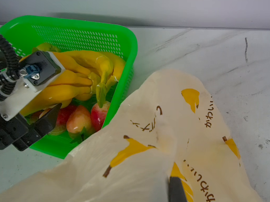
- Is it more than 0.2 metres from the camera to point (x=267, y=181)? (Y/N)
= Y.
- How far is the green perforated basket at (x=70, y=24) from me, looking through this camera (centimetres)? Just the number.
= 43.4
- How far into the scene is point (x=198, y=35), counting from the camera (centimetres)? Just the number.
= 43.3
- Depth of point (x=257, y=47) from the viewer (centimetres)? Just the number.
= 37.4
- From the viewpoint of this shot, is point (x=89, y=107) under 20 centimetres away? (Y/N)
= N.
